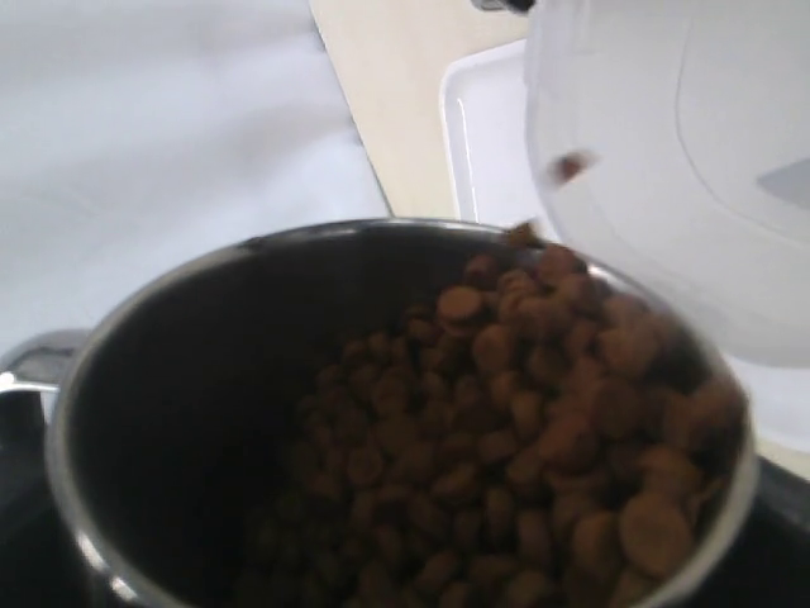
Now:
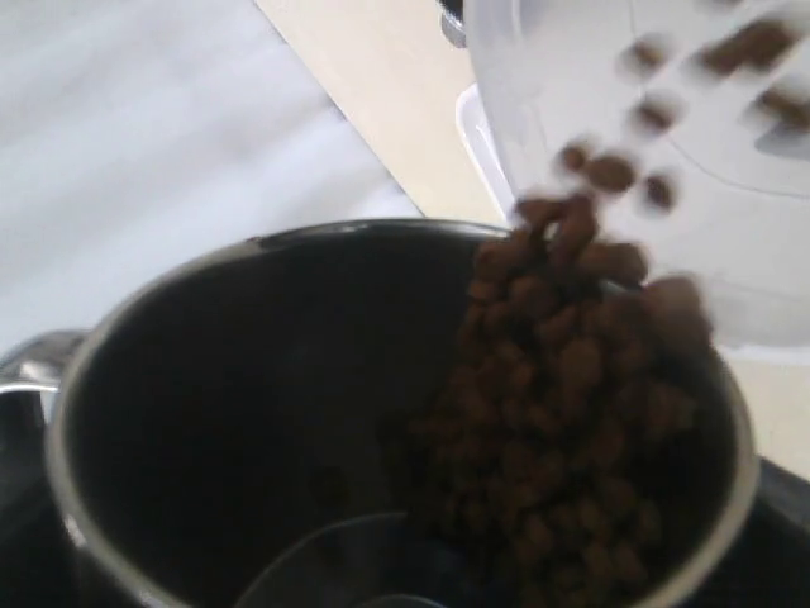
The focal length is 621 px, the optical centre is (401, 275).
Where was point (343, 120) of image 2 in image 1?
[322, 51]
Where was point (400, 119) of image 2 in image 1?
[382, 68]
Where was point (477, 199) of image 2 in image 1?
[434, 172]
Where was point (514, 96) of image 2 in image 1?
[563, 49]
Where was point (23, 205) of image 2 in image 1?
out of view
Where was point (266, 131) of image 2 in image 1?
[239, 33]
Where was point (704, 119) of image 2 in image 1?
[721, 140]
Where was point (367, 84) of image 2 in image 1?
[360, 21]
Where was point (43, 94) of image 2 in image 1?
out of view
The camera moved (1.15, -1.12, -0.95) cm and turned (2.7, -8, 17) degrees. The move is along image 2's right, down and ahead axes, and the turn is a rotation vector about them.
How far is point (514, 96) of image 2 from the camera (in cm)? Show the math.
In image 1: (563, 49)
Lens distortion: small
Corrected for the turn = (563, 49) rotated by (-2.7, 8, -17) degrees = (582, 22)
Parallax in y = 22 - 96 = -74 px
Pixels from centre = 22 - 275 = -253 px
Depth = (focal length · move down - pixels from centre · move ahead) / parallax = (621 · (-1.12) - (-253) · (-0.95)) / (-74) = (-695.52 - 240.35) / (-74) = -935.87 / (-74) = 12.6 cm
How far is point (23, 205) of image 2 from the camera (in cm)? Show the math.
In image 1: out of view, so can't triangulate
Estimated depth ≈ 54.1 cm
